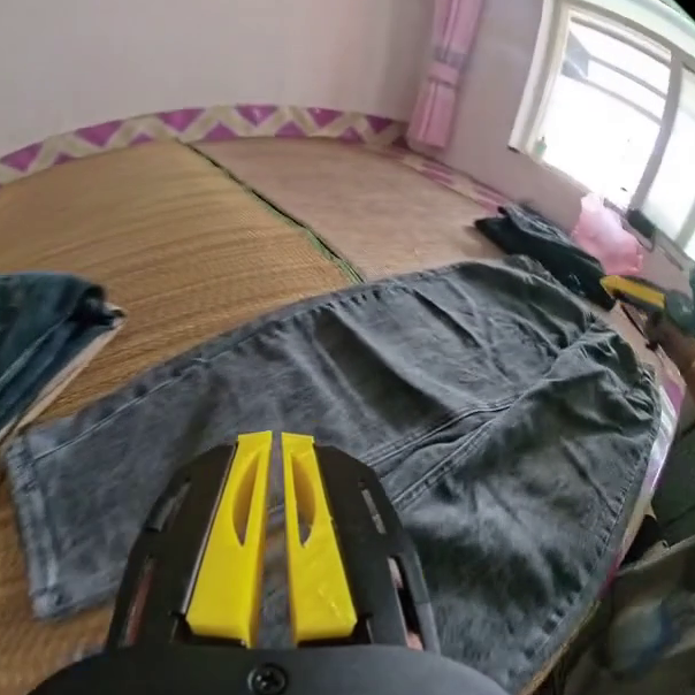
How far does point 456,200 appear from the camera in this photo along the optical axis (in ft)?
4.825

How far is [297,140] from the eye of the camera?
6.110 ft

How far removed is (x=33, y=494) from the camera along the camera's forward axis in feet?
0.685

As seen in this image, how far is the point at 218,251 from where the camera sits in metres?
0.627

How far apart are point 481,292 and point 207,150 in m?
1.451

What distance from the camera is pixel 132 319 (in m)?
0.438

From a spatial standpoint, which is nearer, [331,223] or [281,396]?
[281,396]

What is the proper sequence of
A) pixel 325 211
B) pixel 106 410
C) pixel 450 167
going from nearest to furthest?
pixel 106 410 → pixel 325 211 → pixel 450 167

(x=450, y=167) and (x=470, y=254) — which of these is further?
(x=450, y=167)

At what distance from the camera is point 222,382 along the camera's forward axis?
1.231 ft

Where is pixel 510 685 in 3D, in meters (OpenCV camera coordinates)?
(0.190, 0.307, 0.185)

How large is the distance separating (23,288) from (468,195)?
1.916 meters

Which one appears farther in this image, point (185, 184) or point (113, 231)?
point (185, 184)

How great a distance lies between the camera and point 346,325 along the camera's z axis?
1.670ft

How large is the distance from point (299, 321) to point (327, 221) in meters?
0.465

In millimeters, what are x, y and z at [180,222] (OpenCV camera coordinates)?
(-387, -327, 715)

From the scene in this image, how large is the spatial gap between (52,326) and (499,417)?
2.101ft

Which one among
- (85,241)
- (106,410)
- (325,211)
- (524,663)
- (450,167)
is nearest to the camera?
(524,663)

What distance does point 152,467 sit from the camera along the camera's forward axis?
277mm

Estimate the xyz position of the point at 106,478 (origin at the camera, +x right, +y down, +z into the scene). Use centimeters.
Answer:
(-24.8, 12.4, 25.3)

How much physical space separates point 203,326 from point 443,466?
1.245 feet

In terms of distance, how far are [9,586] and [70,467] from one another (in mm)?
151

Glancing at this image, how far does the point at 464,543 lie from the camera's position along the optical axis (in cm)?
29.7
